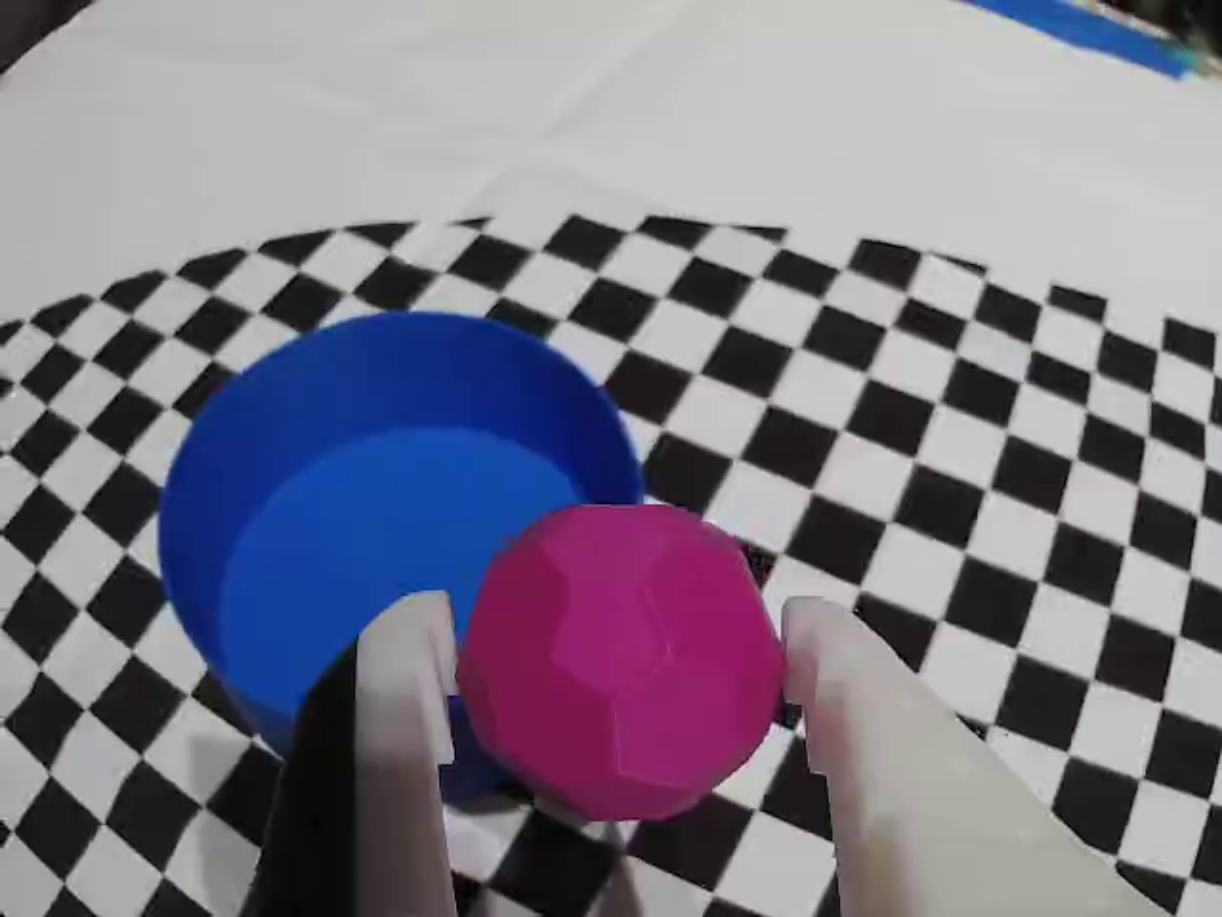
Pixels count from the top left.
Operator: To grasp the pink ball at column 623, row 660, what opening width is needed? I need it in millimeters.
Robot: 38
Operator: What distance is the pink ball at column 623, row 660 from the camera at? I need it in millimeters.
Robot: 109
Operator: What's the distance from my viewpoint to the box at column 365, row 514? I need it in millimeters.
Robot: 241
